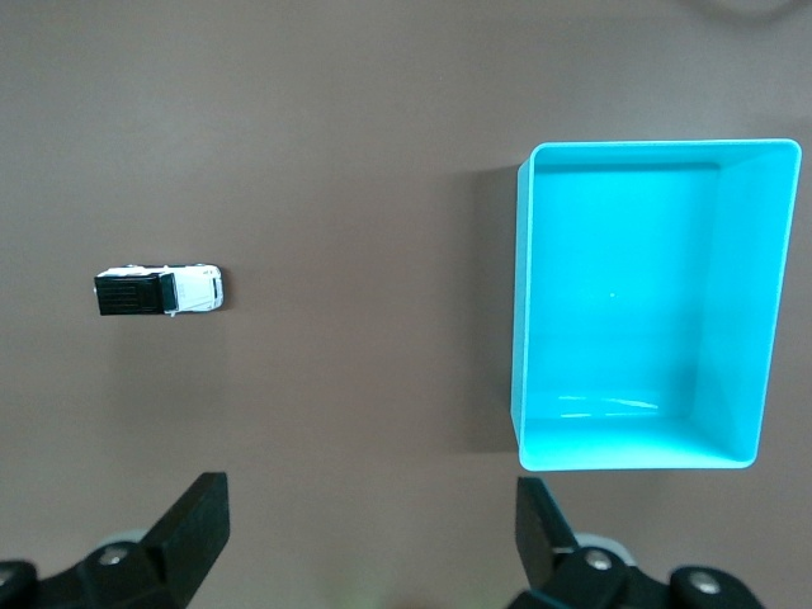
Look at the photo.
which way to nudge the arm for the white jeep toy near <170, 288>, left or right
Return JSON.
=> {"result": "left"}
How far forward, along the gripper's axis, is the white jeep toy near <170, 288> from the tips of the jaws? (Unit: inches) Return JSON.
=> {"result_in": 15}
